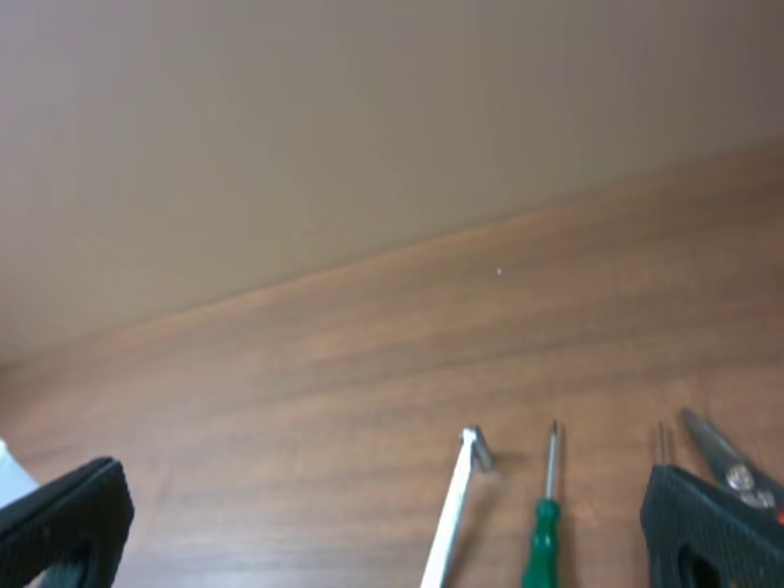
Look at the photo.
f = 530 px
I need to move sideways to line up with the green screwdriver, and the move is 93 mm right.
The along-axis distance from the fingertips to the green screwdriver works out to 153 mm.
